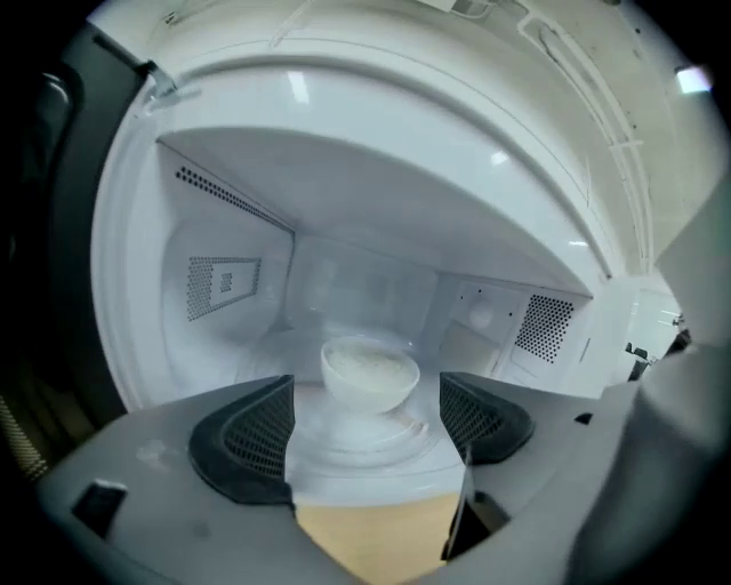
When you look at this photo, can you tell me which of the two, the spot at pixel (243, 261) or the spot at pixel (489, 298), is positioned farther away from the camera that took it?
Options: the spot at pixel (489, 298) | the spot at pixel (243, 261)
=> the spot at pixel (489, 298)
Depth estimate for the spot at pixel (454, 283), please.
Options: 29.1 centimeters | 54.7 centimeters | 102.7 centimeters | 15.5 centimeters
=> 29.1 centimeters
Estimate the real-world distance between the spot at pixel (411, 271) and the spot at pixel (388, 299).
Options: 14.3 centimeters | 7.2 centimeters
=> 7.2 centimeters
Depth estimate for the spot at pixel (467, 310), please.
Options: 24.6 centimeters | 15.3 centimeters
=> 24.6 centimeters
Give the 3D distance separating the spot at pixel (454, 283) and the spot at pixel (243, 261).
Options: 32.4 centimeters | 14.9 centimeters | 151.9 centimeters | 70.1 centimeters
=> 32.4 centimeters
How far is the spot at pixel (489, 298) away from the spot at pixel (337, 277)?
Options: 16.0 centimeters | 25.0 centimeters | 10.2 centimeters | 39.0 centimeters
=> 25.0 centimeters
